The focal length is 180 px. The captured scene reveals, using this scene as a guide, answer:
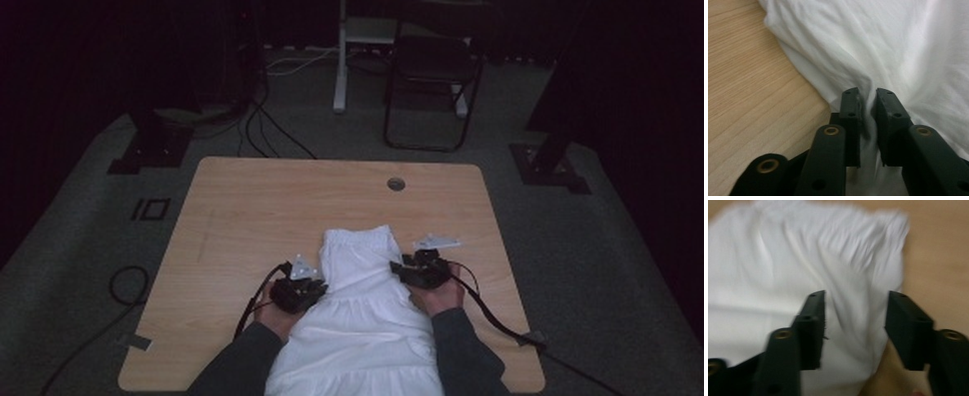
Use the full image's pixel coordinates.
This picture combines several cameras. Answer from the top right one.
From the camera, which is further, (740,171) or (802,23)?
(802,23)

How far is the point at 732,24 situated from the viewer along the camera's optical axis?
0.147 m

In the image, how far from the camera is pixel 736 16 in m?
0.152

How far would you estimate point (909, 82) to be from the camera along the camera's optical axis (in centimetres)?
12.2

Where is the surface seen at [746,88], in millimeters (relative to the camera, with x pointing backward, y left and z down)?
(-121, 60, -6)

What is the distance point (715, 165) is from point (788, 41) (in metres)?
0.083

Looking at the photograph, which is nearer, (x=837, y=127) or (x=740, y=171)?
(x=837, y=127)

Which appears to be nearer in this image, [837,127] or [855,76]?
[837,127]

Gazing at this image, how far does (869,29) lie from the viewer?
13.6 centimetres

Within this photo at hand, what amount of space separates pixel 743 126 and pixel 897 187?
92mm

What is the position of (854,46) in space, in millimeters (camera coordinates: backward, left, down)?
(-125, -11, -37)

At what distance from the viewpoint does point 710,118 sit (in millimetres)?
111

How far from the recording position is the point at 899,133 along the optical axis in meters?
0.073

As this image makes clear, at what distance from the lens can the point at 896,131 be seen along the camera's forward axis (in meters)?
0.073

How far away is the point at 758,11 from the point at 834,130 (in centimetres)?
13.8

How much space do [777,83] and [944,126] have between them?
112mm

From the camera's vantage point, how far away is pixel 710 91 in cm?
11.9
